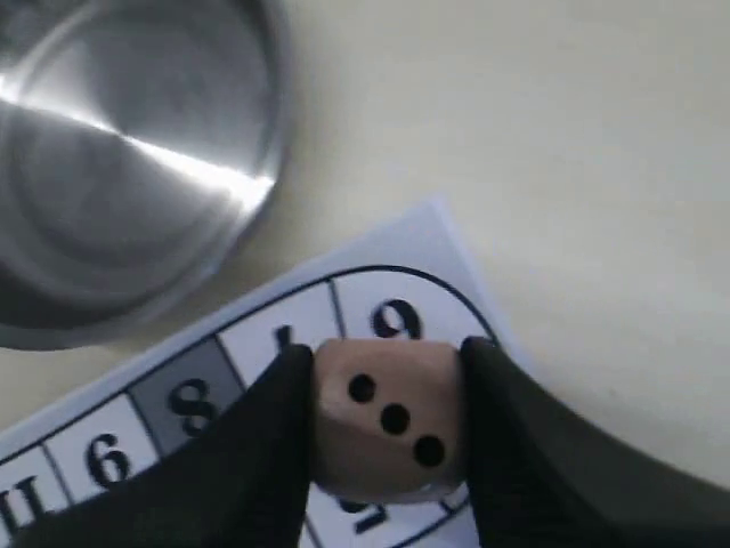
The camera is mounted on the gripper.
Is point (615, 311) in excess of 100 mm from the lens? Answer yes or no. Yes.
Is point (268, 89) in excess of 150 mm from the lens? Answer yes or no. Yes.
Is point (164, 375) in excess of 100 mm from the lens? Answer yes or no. Yes.
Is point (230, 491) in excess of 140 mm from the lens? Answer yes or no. No.
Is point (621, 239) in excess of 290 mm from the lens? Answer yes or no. No.
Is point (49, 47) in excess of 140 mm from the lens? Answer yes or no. Yes.
